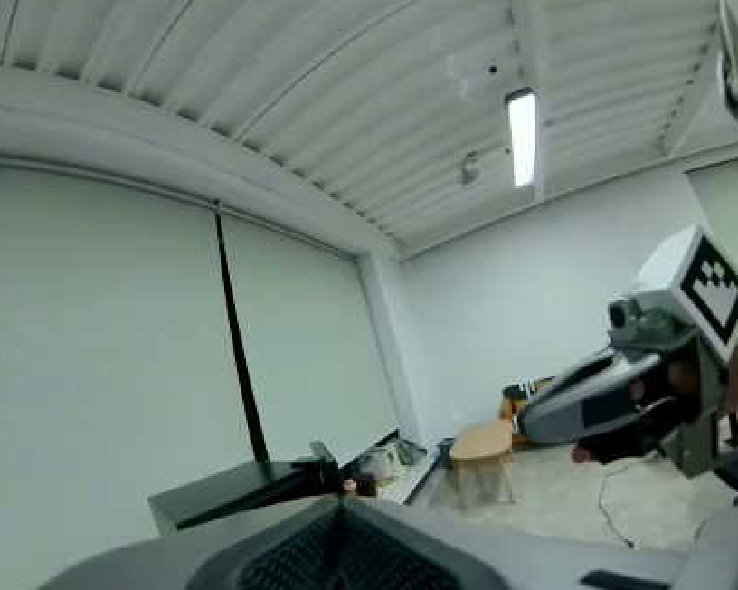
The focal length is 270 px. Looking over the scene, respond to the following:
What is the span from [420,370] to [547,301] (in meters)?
1.758

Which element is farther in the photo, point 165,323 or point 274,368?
point 274,368

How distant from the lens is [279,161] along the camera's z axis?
212.8 cm

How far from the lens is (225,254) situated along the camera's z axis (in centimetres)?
169.3

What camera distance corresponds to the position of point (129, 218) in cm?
120.4

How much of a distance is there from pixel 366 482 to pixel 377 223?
9.261 ft

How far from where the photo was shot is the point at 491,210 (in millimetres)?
3448

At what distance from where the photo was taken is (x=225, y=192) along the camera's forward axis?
1.748 meters

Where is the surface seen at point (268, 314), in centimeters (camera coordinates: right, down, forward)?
(-68.9, 11.5, 180.7)

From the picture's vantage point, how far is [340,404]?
6.729 ft

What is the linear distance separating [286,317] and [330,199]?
4.428ft

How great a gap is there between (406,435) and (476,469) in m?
0.832

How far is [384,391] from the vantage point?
2.712m

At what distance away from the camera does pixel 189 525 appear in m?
0.322

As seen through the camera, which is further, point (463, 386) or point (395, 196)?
point (463, 386)

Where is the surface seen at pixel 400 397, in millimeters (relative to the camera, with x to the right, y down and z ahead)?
(360, 1089, 2797)

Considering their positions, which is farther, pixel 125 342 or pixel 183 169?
pixel 183 169

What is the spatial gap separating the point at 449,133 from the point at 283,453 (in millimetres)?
2813

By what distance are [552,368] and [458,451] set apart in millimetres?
1780

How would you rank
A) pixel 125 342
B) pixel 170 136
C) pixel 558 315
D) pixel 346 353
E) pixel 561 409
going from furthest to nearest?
pixel 558 315 > pixel 346 353 > pixel 170 136 > pixel 125 342 > pixel 561 409

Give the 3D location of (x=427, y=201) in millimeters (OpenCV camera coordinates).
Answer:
(681, -1090, 3213)

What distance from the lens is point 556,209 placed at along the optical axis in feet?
10.513

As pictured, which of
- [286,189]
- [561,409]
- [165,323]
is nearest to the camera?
[561,409]
